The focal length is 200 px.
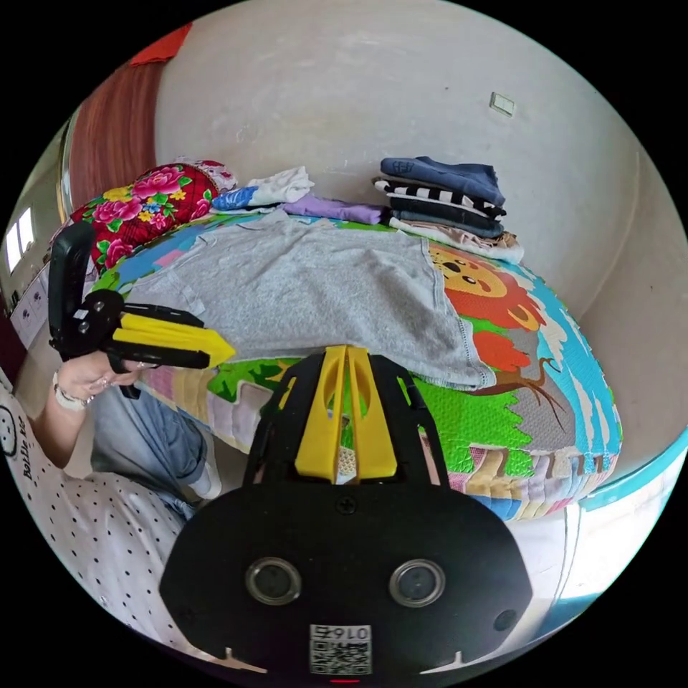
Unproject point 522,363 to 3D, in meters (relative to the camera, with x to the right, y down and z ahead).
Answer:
(0.279, 0.020, 0.247)

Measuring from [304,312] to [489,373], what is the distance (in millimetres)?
262

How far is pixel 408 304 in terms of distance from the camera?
0.998ft

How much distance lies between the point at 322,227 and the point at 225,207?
61.9 cm

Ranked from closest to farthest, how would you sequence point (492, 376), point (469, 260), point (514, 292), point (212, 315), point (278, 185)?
point (492, 376), point (212, 315), point (514, 292), point (469, 260), point (278, 185)

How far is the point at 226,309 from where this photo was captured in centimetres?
28.5

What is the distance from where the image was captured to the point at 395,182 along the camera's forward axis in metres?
0.585

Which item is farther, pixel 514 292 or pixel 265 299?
pixel 514 292

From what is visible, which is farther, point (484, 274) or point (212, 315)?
point (484, 274)

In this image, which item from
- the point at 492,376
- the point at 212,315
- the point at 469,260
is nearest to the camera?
the point at 492,376

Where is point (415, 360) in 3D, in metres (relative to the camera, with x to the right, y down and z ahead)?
(0.083, 0.011, 0.233)

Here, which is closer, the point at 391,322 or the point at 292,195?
the point at 391,322

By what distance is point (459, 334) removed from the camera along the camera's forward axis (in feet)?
0.851

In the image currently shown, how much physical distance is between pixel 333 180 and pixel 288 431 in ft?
4.196

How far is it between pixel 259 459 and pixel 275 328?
0.223 metres

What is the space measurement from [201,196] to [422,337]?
1275 millimetres

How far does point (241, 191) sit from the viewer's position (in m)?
0.688

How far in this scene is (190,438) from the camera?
560 mm

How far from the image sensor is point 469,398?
8.25 inches

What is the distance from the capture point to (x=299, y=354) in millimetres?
233

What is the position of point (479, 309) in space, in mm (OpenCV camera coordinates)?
(254, -78, 332)

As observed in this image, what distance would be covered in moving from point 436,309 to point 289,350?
0.777ft

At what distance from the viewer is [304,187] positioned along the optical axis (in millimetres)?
784
